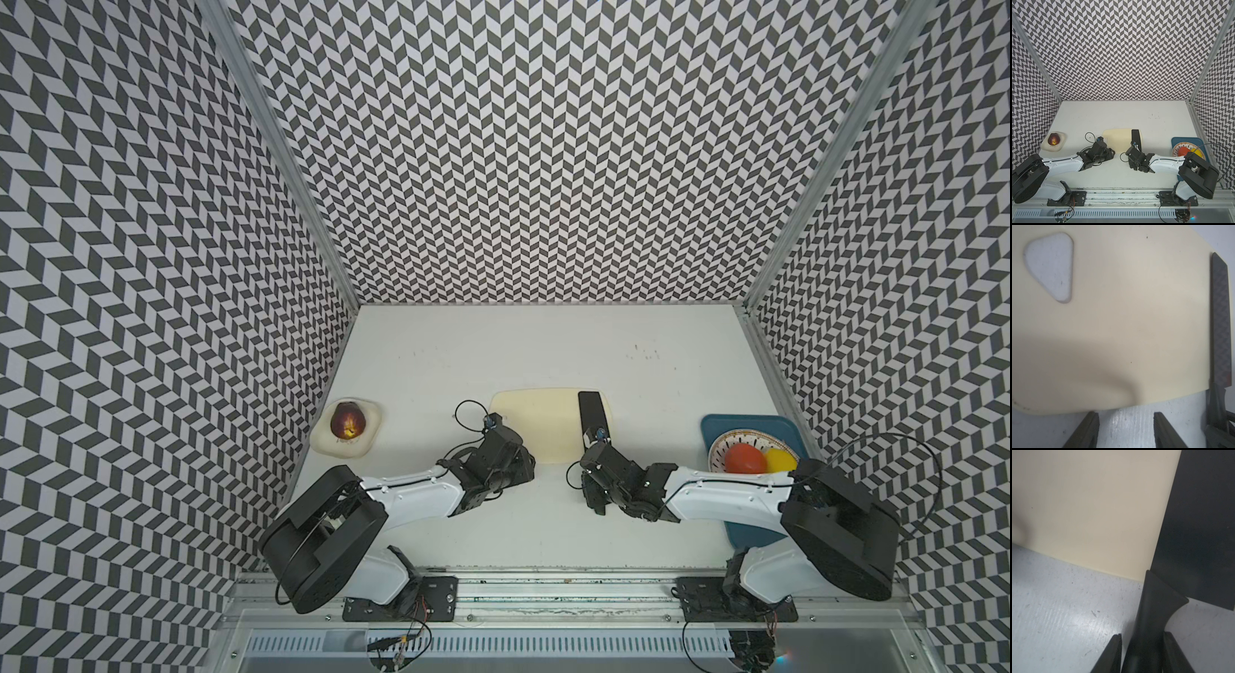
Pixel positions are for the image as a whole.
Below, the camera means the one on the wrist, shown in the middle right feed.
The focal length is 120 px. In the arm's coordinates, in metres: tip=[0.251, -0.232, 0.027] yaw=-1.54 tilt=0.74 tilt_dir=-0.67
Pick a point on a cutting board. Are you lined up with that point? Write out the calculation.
Cutting board: at (1104, 321)
Where the gripper would land if it went straight down: (1105, 403)
Gap right in the picture ≈ -0.003 m
Gap up in the picture ≈ 0.063 m
Picture right, in the arm's axes = (cos(yaw), sin(yaw)) = (cos(-1.54), sin(-1.54)) = (0.031, -1.000)
Picture up, in the arm's axes = (-sin(yaw), cos(yaw)) = (1.000, 0.031)
Move = gap right * picture right + gap up * picture up = -0.003 * (0.031, -1.000) + 0.063 * (1.000, 0.031) = (0.063, 0.005) m
Goal = tip + move = (0.251, -0.232) + (0.063, 0.005) = (0.314, -0.227) m
Length of the move = sqrt(0.063^2 + 0.005^2) = 0.063 m
Lined up (within 0.02 m)? 0.063 >= 0.02, so no
